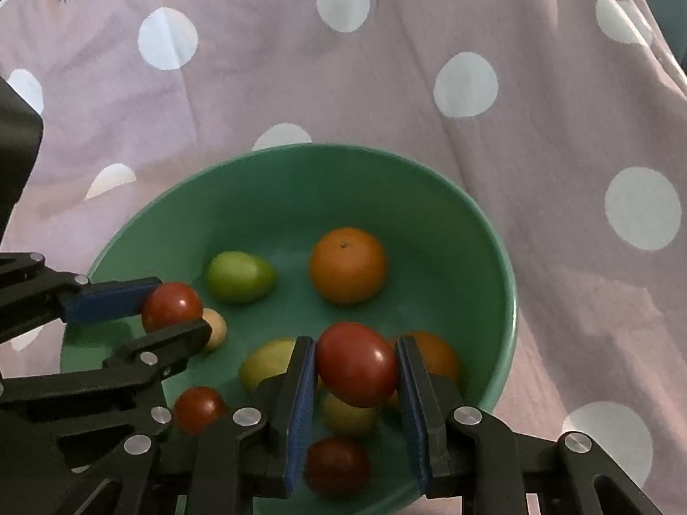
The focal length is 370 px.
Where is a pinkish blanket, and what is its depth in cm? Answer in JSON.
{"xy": [440, 15], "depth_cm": 31.2}
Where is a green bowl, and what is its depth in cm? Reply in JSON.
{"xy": [270, 204], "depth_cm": 23.1}
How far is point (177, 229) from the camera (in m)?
0.210
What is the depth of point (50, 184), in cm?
33.3
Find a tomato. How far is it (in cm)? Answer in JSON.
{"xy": [357, 366], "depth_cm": 10.5}
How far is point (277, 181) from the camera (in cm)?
22.3
